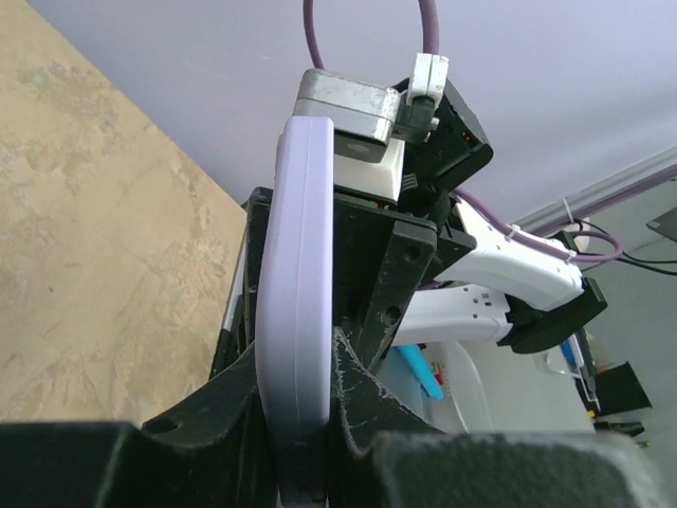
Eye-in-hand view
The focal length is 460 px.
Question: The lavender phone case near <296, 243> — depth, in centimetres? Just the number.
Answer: 8.1

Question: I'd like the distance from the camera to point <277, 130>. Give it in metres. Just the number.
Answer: 0.677

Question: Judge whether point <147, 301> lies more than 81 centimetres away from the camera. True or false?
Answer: false

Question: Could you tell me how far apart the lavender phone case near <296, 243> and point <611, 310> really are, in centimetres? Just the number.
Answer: 310.5

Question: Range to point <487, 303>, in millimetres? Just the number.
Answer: 509

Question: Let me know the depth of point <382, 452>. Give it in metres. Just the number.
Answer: 0.033

